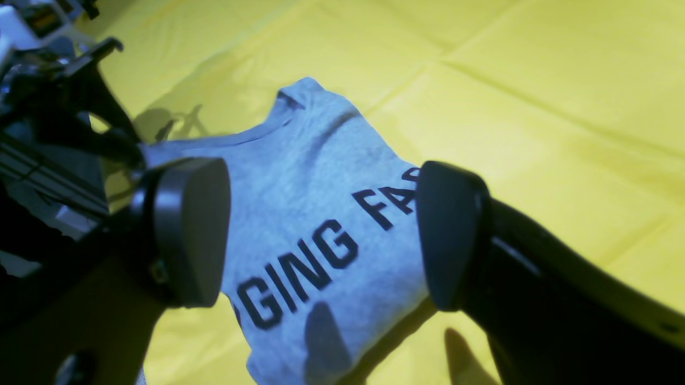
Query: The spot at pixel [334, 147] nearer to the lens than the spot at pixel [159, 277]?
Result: no
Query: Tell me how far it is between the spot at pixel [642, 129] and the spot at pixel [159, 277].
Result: roughly 12.7 inches
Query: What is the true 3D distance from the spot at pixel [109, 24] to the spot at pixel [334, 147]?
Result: roughly 25.3 inches
